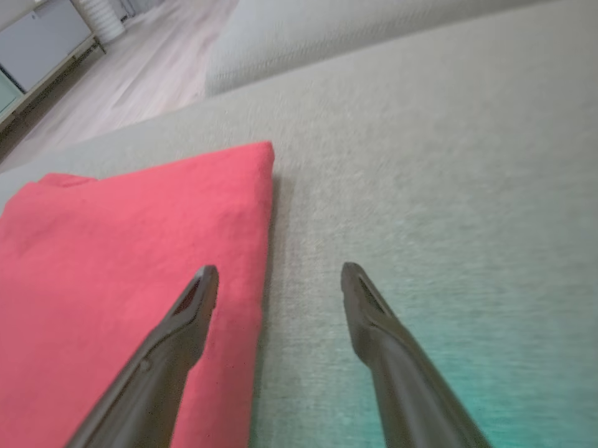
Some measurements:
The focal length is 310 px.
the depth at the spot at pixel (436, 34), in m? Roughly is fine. 0.24
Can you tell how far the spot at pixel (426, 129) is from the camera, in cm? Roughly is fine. 17
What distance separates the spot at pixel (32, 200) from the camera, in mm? 166
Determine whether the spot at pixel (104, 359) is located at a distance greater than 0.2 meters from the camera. No.
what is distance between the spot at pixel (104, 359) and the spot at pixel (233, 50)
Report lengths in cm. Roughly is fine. 47
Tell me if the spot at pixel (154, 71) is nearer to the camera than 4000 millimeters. Yes.
